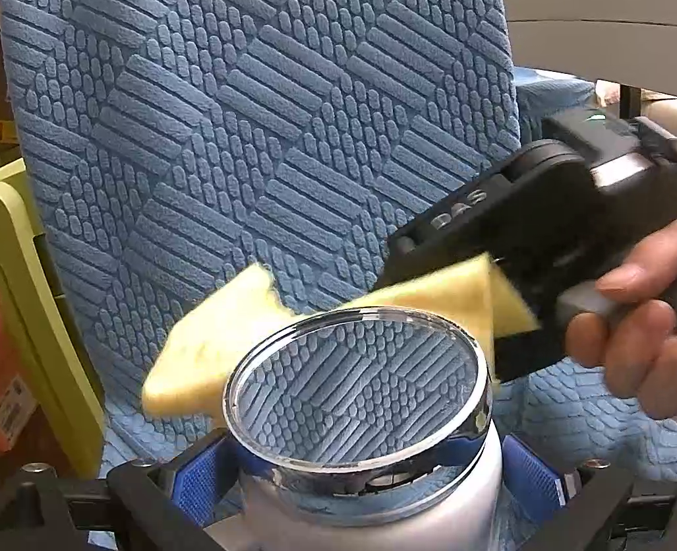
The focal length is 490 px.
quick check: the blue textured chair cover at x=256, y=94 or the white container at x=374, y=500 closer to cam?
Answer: the white container
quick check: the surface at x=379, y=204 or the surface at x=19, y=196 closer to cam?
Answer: the surface at x=379, y=204
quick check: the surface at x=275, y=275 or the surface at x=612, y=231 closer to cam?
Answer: the surface at x=612, y=231
